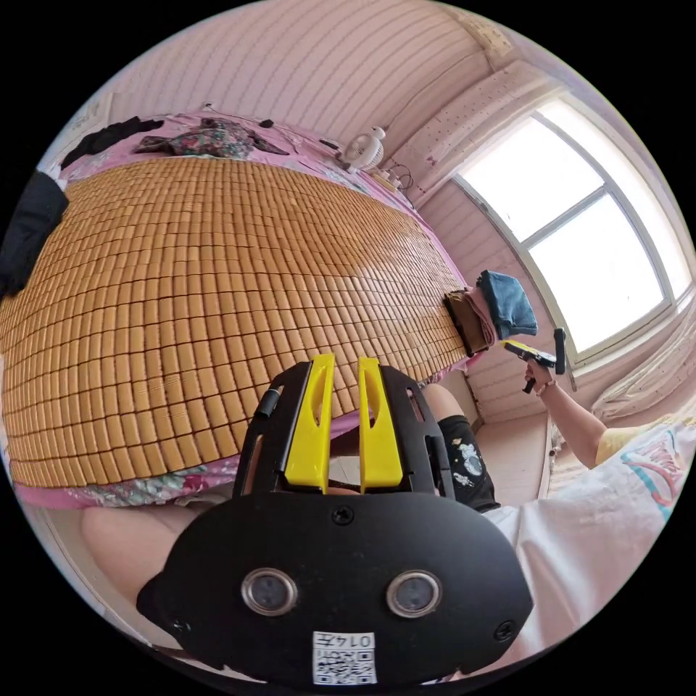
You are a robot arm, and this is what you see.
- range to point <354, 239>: 592 mm
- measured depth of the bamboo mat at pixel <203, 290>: 279 mm
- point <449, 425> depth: 401 mm
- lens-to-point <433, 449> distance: 71 mm
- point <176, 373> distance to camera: 219 mm
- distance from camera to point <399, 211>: 1008 mm
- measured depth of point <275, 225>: 434 mm
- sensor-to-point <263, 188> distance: 464 mm
